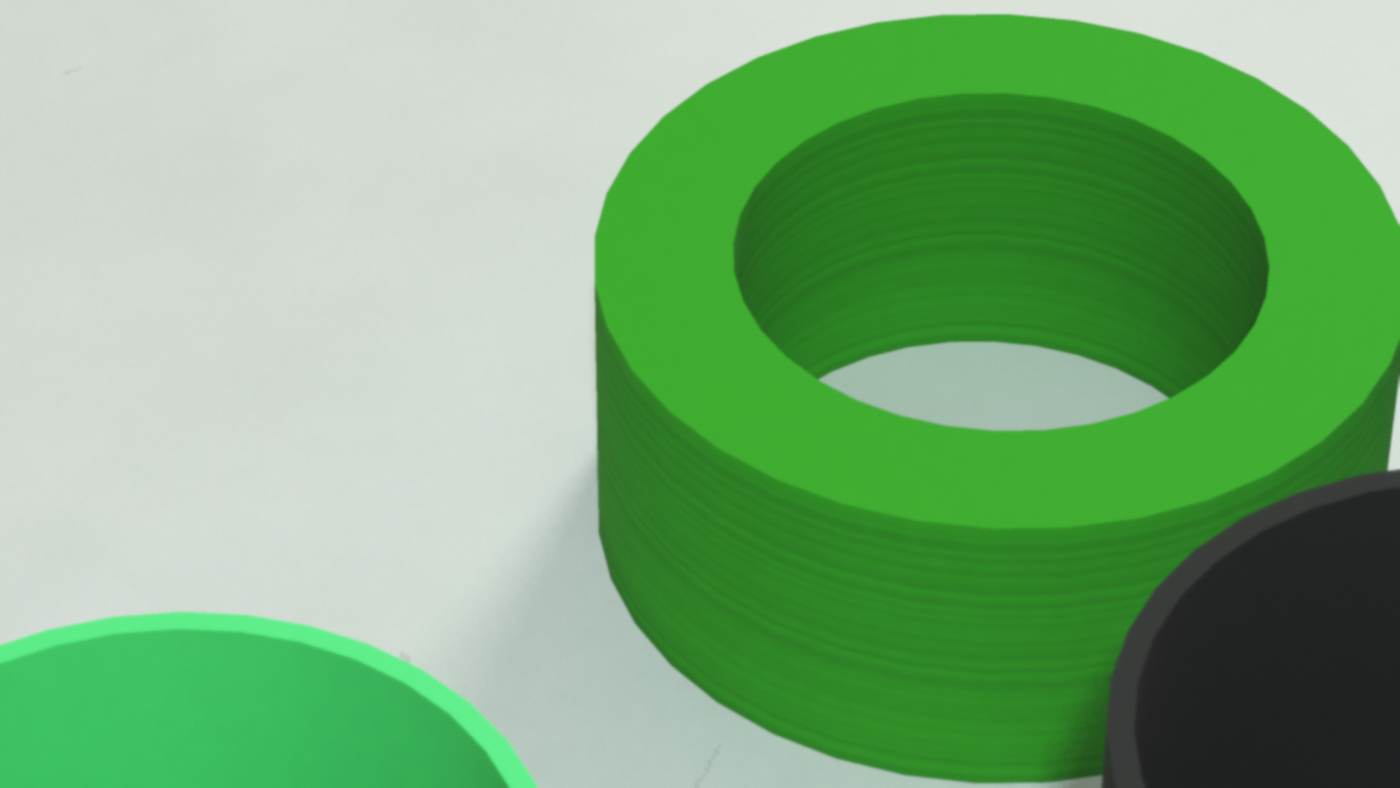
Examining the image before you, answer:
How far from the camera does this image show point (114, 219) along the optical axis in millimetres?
769

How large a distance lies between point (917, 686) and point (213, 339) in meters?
0.142

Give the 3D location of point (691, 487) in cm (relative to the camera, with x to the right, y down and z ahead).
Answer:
(-0.1, 1.3, 66.5)

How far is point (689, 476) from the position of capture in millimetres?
664

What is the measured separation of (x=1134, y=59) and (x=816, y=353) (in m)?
0.066

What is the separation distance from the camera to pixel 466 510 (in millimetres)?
717

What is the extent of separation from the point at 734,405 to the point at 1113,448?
2.05 inches

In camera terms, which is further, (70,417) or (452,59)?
(452,59)

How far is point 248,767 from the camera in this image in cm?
59.3

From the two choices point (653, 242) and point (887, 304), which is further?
point (887, 304)

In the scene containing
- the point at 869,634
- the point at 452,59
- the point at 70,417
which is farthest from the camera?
the point at 452,59

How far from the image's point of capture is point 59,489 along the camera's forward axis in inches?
28.35

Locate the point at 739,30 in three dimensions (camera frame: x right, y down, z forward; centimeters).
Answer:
(0.7, -6.1, 80.7)

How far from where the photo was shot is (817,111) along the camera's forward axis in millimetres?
712

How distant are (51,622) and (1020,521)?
0.148m

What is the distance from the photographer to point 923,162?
72.2 cm

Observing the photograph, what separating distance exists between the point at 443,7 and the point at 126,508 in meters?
0.132

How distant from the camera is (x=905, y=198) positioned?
28.56 inches

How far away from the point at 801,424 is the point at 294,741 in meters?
0.102

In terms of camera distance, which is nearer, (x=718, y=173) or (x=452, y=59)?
(x=718, y=173)

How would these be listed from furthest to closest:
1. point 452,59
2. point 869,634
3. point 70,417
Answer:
point 452,59 → point 70,417 → point 869,634

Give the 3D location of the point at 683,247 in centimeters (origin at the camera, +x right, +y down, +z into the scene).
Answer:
(-0.2, -2.1, 68.7)

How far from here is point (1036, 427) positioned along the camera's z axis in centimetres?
73.1
